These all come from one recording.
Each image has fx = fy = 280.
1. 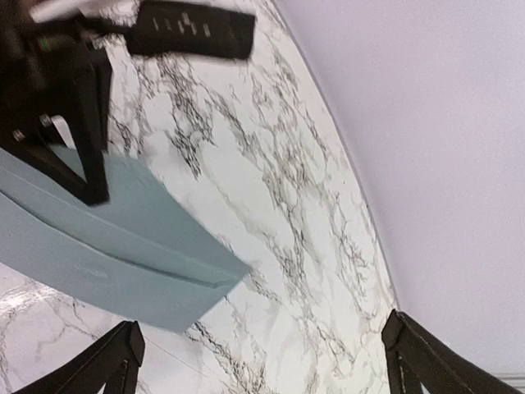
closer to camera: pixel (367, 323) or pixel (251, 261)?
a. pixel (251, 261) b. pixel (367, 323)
a

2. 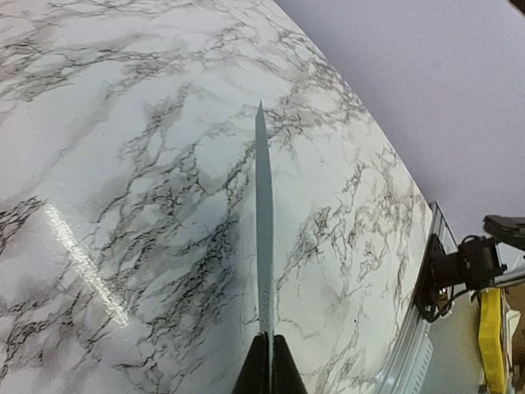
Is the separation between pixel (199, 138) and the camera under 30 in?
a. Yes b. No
a

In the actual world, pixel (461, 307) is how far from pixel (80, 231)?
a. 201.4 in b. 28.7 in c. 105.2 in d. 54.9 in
b

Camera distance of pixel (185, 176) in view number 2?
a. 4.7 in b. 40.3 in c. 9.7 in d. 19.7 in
c

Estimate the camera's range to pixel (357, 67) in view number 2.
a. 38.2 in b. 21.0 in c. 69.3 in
b

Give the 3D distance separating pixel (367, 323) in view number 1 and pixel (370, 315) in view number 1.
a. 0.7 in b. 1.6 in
a

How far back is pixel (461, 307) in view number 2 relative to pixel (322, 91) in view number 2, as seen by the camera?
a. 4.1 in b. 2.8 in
b

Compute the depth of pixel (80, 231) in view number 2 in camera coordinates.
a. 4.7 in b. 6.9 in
b

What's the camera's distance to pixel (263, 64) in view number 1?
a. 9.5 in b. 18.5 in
b

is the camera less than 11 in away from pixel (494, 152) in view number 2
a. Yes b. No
b

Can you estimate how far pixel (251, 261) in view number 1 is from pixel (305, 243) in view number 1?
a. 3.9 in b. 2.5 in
a

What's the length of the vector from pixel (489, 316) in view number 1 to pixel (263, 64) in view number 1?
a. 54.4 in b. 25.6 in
b

